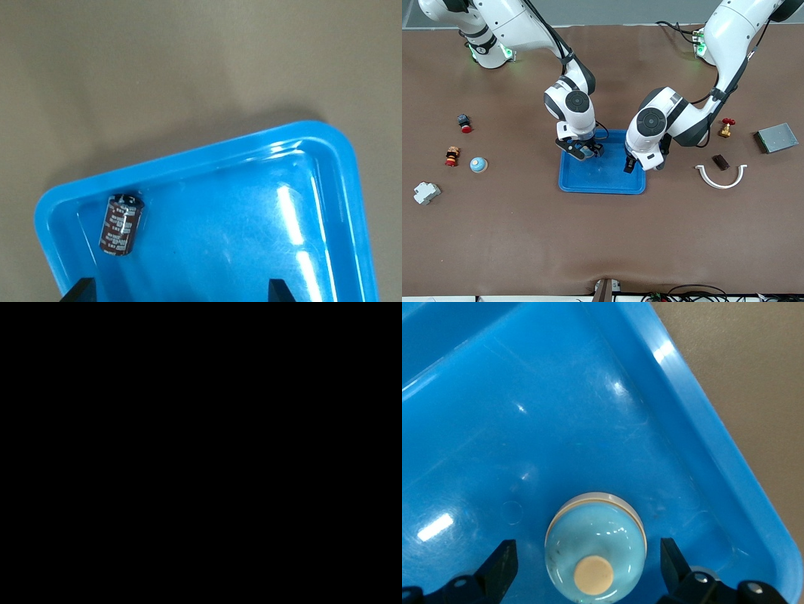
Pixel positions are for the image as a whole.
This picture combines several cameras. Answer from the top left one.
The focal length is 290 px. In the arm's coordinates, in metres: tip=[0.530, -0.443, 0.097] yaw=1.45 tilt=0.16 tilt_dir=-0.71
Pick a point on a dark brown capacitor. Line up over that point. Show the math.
Dark brown capacitor: at (121, 224)
Where the gripper would land: (199, 228)
Error right in the image ≈ -0.061 m
Error up in the image ≈ 0.014 m
Image right, in the arm's axes = (cos(yaw), sin(yaw)) = (cos(1.45), sin(1.45)) = (0.121, 0.993)
Image up, in the arm's axes = (-sin(yaw), cos(yaw)) = (-0.993, 0.121)
Move = error right · image right + error up · image up = -0.061 · (0.121, 0.993) + 0.014 · (-0.993, 0.121) = (-0.021, -0.059) m
New position = tip + move = (0.530, -0.443) + (-0.021, -0.059) = (0.509, -0.502) m
Length of the move = √((-0.021)² + (-0.059)²) = 0.063 m
Lined up already (within 0.02 m)? 0.063 ≥ 0.02, so no
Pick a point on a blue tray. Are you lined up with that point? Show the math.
Blue tray: at (334, 226)
Where the gripper would land: (199, 228)
Error right in the image ≈ 0.113 m
Error up in the image ≈ 0.009 m
Image right, in the arm's axes = (cos(yaw), sin(yaw)) = (cos(1.45), sin(1.45)) = (0.121, 0.993)
Image up, in the arm's axes = (-sin(yaw), cos(yaw)) = (-0.993, 0.121)
Move = error right · image right + error up · image up = 0.113 · (0.121, 0.993) + 0.009 · (-0.993, 0.121) = (0.005, 0.113) m
New position = tip + move = (0.530, -0.443) + (0.005, 0.113) = (0.535, -0.330) m
Length of the move = √(0.005² + 0.113²) = 0.113 m
Lined up (within 0.02 m)? 0.113 ≥ 0.02, so no
